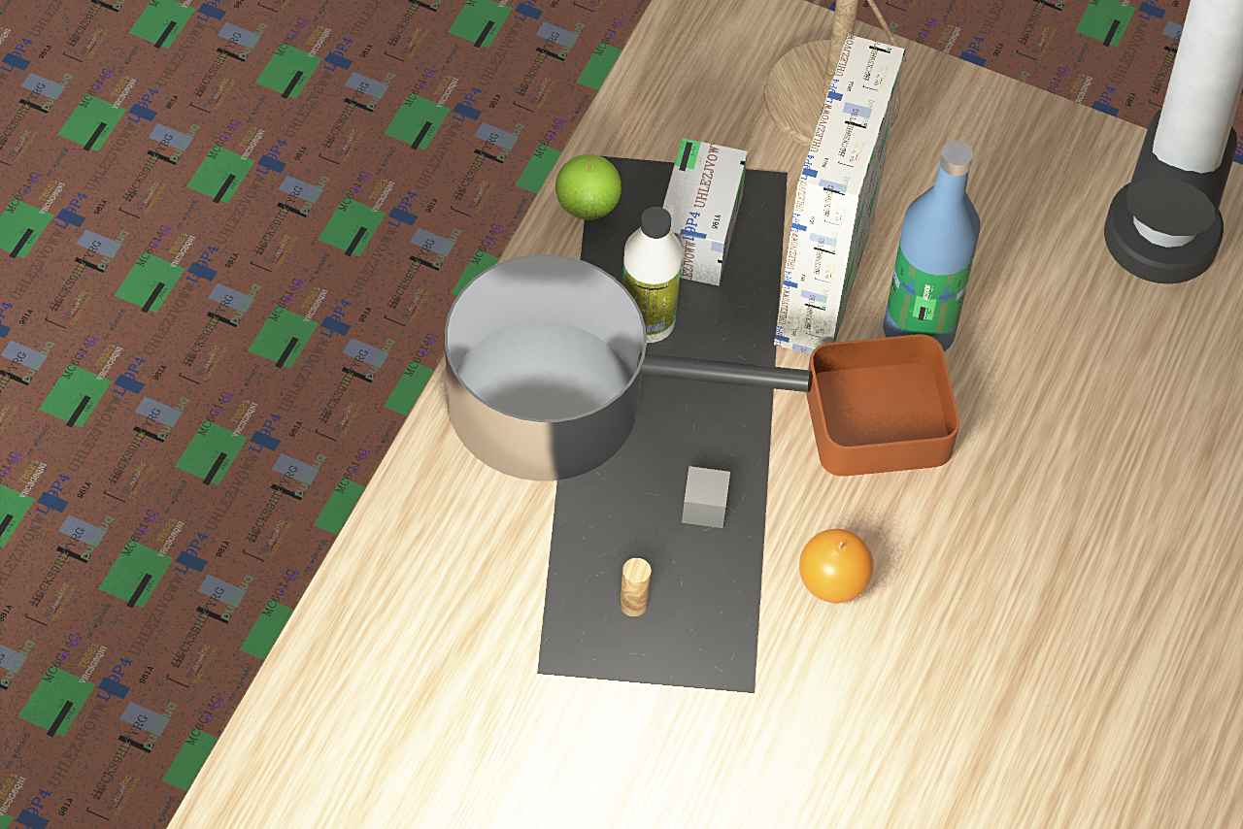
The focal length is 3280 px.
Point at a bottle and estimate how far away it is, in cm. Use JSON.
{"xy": [654, 272], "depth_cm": 327.3}
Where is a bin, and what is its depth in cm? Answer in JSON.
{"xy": [882, 405], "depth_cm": 334.9}
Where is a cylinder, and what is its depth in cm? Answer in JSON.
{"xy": [635, 586], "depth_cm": 315.5}
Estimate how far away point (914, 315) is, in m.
3.327
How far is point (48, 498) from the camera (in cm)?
400.2
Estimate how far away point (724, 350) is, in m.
3.378
